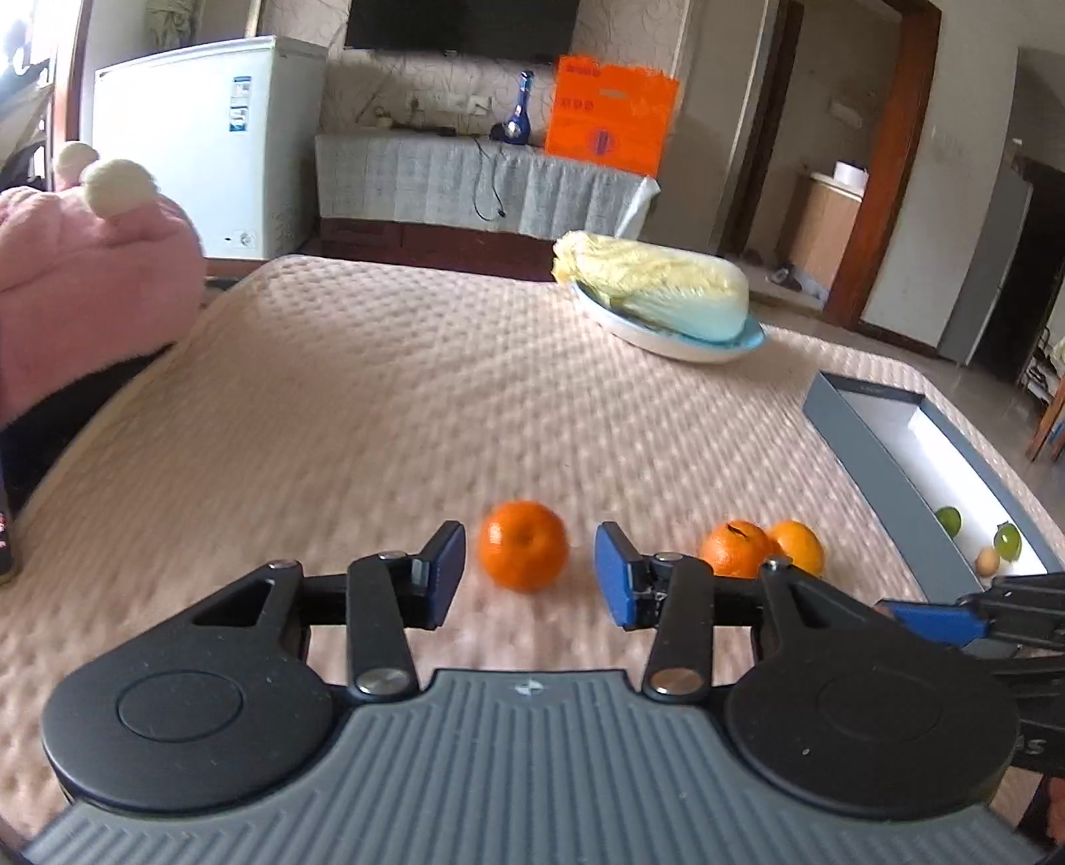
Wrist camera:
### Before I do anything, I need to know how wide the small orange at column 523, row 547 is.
3.9 cm.

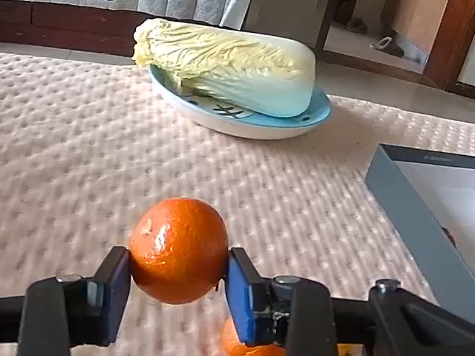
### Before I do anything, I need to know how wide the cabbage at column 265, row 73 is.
7.3 cm.

